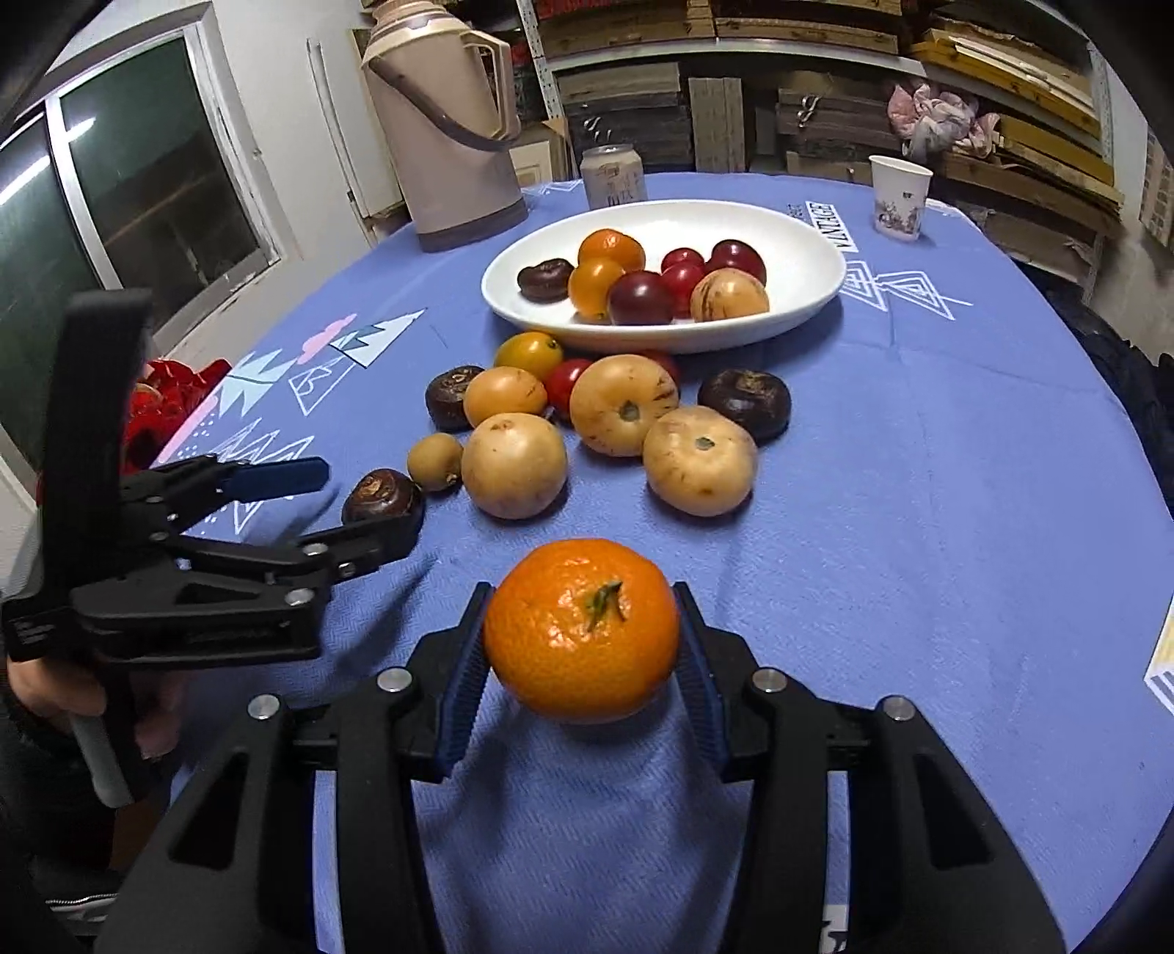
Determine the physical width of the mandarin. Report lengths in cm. It's about 4.6 centimeters across.
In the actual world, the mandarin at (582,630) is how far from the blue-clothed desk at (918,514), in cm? Around 15.3 centimeters.
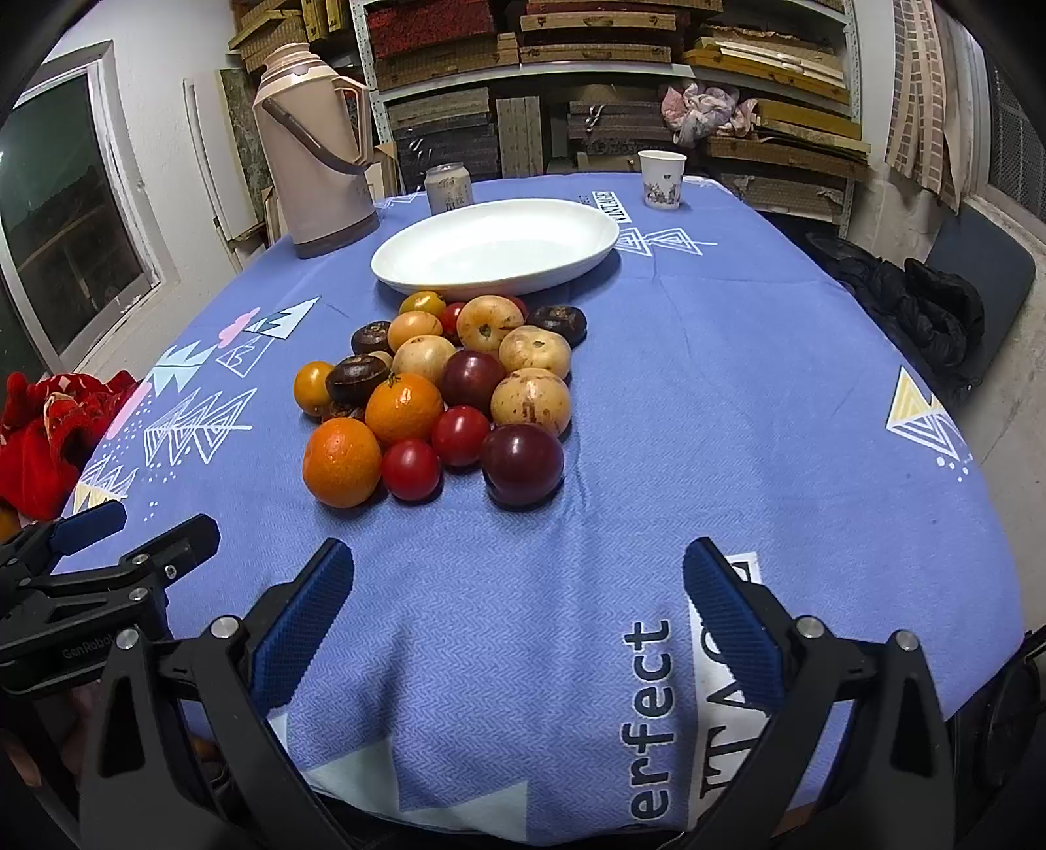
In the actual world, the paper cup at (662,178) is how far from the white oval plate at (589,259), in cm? Around 30.5 centimeters.
